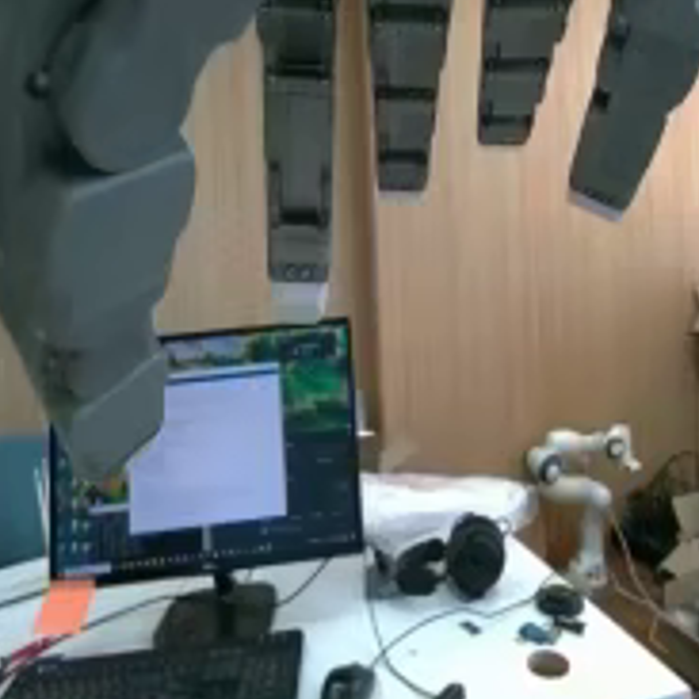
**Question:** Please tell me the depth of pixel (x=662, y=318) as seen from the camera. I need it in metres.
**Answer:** I'd say 3.030 metres.

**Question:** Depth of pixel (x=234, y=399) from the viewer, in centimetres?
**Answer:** Pixel (x=234, y=399) sits about 97.4 centimetres away.

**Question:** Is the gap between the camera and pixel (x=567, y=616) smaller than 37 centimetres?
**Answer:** no

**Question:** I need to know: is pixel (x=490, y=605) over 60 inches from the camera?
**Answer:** no

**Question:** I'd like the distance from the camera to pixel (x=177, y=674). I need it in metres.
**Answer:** That's 0.822 metres.

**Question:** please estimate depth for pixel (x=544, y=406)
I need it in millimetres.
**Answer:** About 2807 millimetres.

